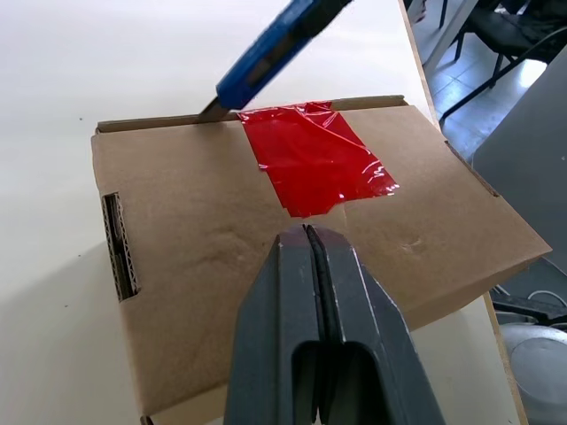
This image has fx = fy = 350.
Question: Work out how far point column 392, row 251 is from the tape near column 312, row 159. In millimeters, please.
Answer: 49 mm

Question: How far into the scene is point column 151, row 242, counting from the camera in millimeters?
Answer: 104 mm

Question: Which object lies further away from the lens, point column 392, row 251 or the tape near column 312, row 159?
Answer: the tape near column 312, row 159

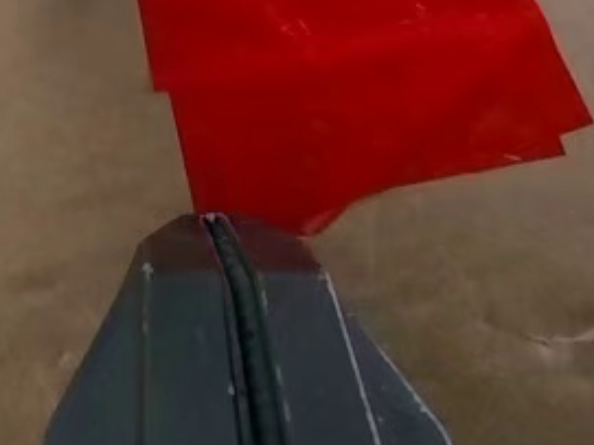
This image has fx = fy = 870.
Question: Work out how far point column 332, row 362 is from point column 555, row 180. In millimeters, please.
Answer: 50 mm

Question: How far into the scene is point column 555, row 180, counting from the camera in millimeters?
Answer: 107 mm

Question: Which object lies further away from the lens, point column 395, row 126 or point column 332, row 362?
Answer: point column 395, row 126

